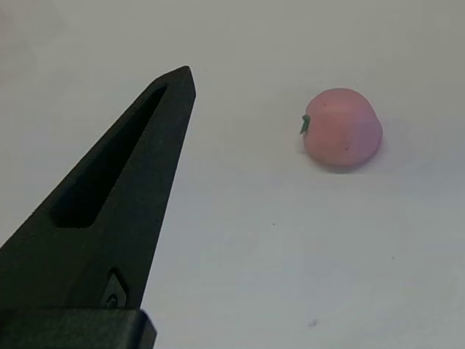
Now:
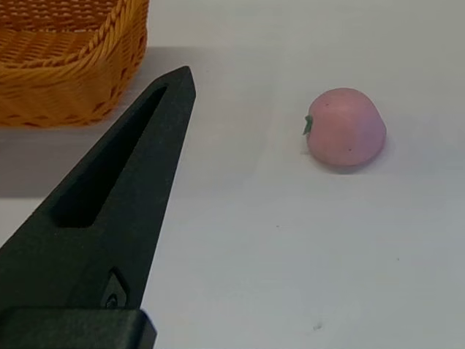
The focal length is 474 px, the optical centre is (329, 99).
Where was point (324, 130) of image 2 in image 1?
[322, 130]
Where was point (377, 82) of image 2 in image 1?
[374, 83]
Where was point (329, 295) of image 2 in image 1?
[325, 293]
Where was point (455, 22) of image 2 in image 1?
[452, 25]
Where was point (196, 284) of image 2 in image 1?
[192, 282]
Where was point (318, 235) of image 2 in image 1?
[315, 234]
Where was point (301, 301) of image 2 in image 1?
[298, 299]
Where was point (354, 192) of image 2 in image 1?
[351, 192]
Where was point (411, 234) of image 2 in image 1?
[407, 233]
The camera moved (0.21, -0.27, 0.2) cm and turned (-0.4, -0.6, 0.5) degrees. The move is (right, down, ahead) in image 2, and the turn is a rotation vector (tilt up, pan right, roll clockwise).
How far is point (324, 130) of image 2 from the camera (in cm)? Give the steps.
In image 1: (322, 130)
Lens distortion: small
With the camera's turn undone = (322, 130) rotated by (0.4, 0.6, -0.5) degrees = (327, 127)
Shift in x = 327 - 324 = 3 px, too small to triangulate
Depth by eye: about 34.6 cm
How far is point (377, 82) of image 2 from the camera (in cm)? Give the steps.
In image 1: (374, 83)
Lens distortion: small
With the camera's turn undone = (374, 83) rotated by (0.4, 0.6, -0.5) degrees = (379, 79)
Shift in y = 79 - 82 = -3 px, too small to triangulate
Depth by eye: about 45.2 cm
